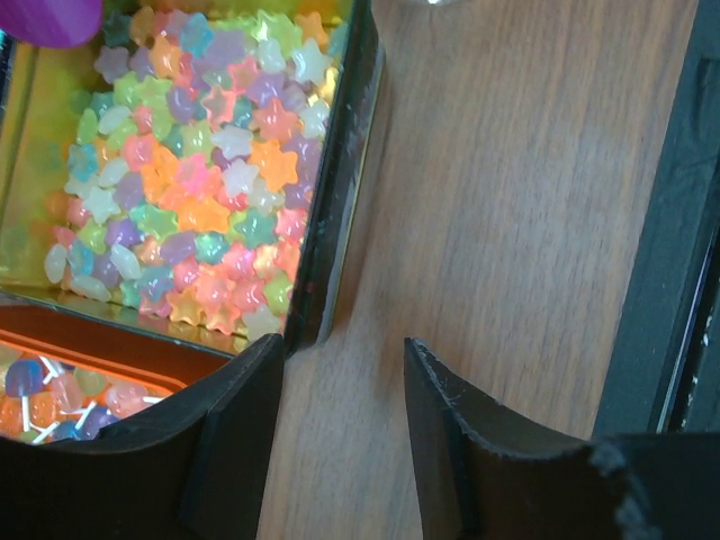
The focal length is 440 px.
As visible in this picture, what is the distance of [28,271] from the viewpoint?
239 mm

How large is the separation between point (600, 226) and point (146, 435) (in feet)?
0.647

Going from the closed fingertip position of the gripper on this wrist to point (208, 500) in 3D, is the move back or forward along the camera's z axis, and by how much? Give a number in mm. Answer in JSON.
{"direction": "back", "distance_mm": 73}

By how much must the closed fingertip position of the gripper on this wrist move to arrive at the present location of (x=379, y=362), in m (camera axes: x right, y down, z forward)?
(0.014, 0.020, 0.068)

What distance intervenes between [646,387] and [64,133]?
0.321m

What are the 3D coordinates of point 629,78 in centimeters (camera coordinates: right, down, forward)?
(12.0, -9.0, 19.9)

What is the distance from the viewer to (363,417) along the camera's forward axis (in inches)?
8.53

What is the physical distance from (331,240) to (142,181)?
121mm

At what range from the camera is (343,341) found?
0.221 metres

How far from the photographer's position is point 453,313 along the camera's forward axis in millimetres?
210

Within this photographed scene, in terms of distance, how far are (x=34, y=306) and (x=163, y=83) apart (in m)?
0.149

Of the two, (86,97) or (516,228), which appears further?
(86,97)

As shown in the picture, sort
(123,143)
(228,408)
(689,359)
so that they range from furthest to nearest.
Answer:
(123,143) → (689,359) → (228,408)

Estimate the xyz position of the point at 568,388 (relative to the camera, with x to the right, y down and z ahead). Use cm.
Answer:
(9.1, 5.2, 19.7)

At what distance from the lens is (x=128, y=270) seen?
0.777 ft

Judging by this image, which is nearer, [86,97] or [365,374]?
[365,374]

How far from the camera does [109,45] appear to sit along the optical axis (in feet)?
0.819

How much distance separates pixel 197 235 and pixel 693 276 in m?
0.238

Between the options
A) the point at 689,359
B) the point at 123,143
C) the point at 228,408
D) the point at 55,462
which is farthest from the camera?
the point at 123,143

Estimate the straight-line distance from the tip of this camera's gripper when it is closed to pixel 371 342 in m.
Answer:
0.071

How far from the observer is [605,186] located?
199mm

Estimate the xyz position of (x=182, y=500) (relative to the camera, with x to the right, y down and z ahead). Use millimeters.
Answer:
(-27, 34, 64)

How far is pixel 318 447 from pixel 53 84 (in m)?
0.236

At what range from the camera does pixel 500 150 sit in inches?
8.26

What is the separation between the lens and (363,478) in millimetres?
215

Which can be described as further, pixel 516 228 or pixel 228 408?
pixel 516 228

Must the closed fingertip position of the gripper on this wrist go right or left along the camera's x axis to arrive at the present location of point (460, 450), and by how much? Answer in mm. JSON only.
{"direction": "right", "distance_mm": 22}
